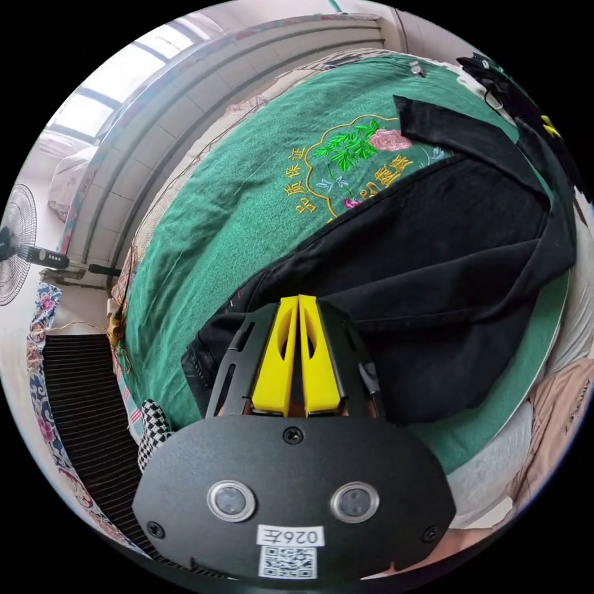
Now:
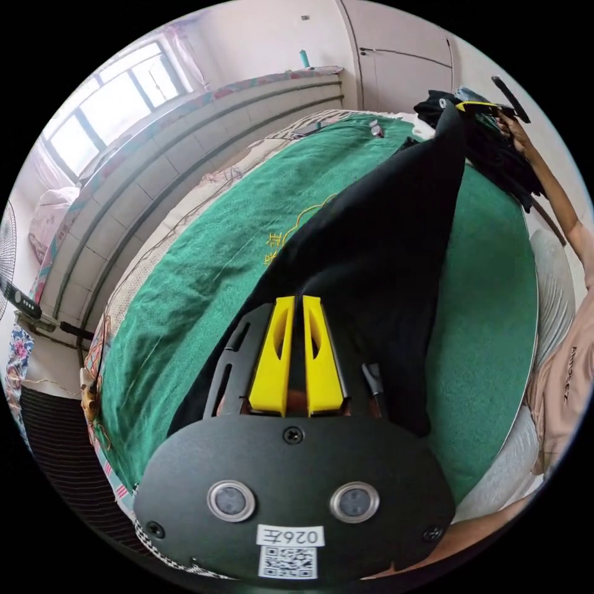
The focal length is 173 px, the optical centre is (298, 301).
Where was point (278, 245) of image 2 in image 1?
[300, 160]
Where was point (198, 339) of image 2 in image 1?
[217, 249]
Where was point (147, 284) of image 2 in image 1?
[172, 208]
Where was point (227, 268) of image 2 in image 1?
[248, 182]
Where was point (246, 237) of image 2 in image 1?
[268, 154]
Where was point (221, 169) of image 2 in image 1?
[246, 99]
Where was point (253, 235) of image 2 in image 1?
[275, 151]
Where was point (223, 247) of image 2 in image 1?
[245, 164]
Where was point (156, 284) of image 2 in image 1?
[179, 205]
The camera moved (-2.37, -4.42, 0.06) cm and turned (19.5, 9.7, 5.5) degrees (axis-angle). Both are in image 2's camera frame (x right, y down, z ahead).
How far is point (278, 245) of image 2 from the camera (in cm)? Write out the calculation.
Same point in image 1: (300, 160)
Lens distortion: too large to triangulate
Depth ≈ 28.0 cm
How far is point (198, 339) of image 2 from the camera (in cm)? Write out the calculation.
Same point in image 1: (217, 249)
Lens distortion: too large to triangulate
Depth ≈ 25.2 cm
